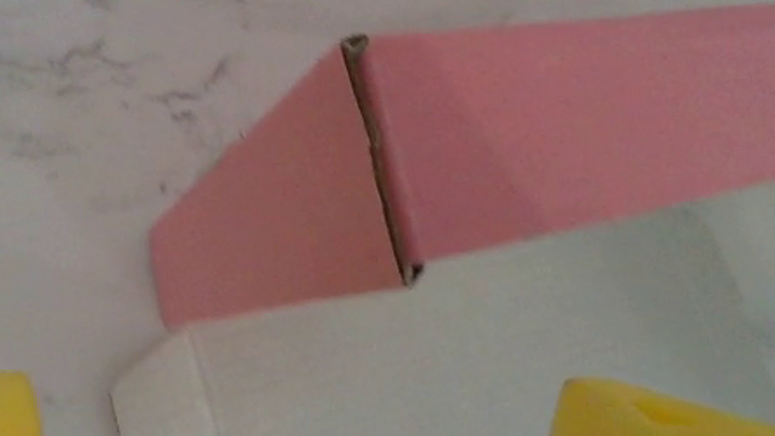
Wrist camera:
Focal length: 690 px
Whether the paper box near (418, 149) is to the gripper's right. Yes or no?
yes
